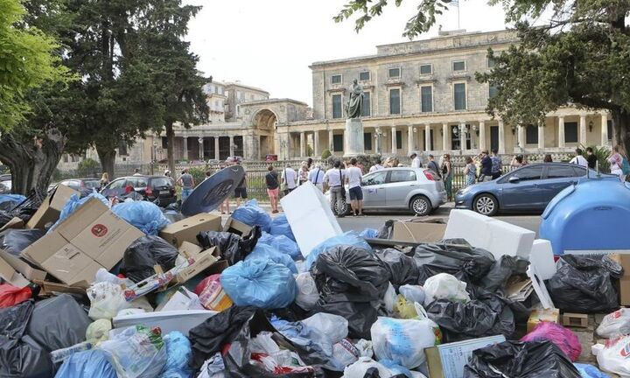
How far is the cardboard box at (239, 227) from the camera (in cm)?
612.9
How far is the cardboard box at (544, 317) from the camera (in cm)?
425.0
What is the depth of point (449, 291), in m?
4.21
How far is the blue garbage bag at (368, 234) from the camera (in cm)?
643.4
